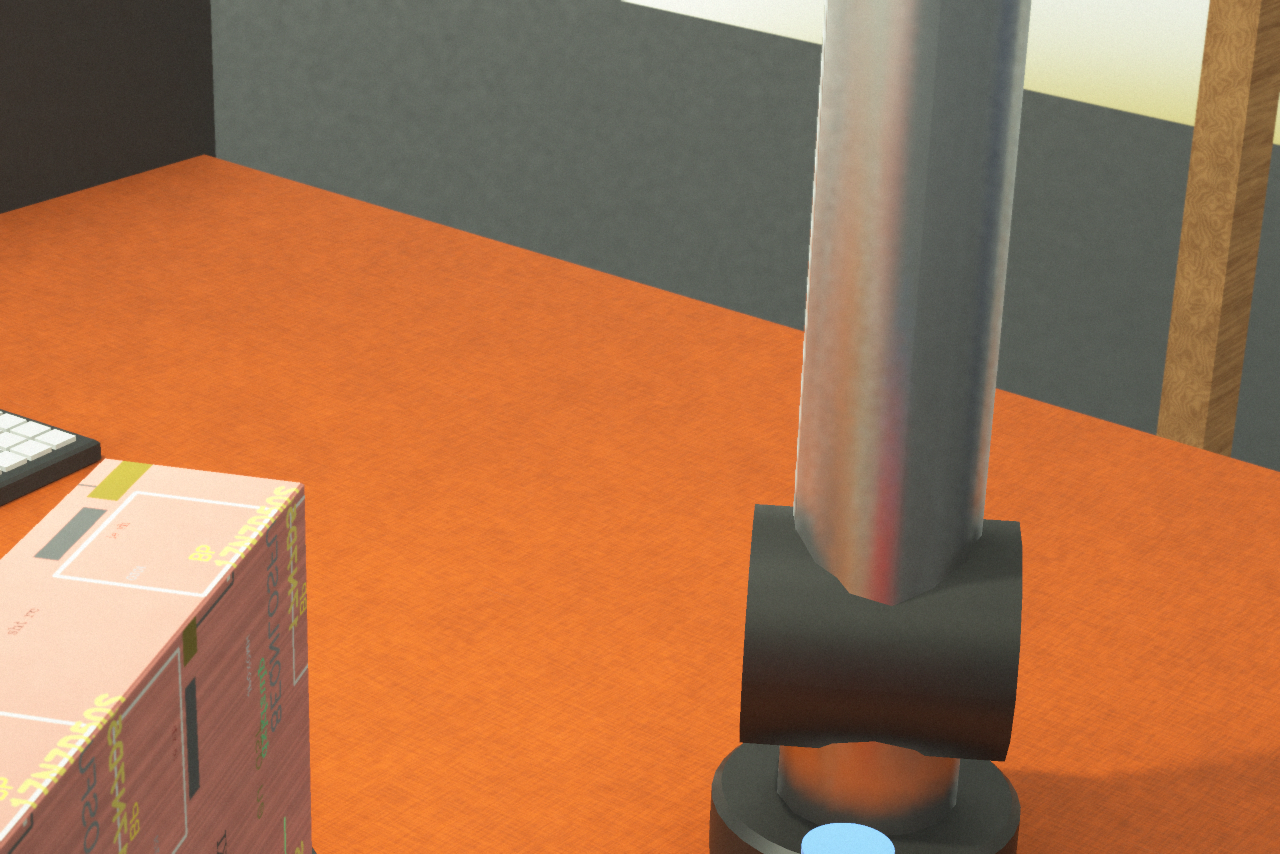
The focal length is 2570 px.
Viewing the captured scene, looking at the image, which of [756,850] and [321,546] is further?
[321,546]

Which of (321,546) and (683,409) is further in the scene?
(683,409)

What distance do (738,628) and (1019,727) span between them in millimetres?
159

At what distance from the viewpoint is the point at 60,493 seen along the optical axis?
55.68 inches

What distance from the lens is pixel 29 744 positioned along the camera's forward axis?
1.803ft

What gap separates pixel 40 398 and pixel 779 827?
661 mm

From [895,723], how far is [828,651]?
4.2 centimetres

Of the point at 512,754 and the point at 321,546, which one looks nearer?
the point at 512,754

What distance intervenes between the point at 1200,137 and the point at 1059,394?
6.099 feet

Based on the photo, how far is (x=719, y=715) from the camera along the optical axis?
1212 mm

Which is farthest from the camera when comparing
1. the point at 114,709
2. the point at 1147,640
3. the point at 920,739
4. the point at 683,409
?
the point at 683,409

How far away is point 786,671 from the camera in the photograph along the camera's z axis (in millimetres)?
1014

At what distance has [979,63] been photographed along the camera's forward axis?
93.4cm

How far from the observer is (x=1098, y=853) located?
3.647 ft

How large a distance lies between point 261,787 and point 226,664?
0.052m

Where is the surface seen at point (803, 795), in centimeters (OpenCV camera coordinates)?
(6.8, 15.2, 106.1)

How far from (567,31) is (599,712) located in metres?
5.000

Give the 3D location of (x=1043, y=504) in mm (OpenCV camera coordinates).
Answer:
(227, 44, 1444)

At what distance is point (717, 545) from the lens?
4.531 feet

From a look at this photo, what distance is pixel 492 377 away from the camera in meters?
1.591

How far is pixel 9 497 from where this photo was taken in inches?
55.01

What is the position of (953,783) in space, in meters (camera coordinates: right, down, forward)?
(0.131, 0.149, 1.069)

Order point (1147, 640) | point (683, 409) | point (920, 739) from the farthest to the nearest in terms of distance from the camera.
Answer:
point (683, 409), point (1147, 640), point (920, 739)
